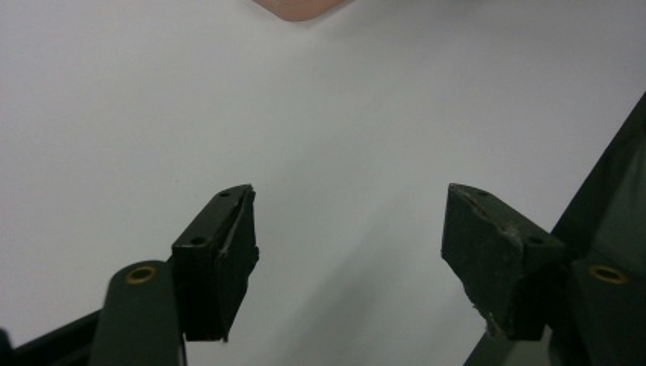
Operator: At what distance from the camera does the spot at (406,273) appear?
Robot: 0.147 metres.
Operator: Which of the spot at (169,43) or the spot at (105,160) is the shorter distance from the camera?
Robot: The spot at (105,160).
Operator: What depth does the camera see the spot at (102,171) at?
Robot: 0.203 metres.
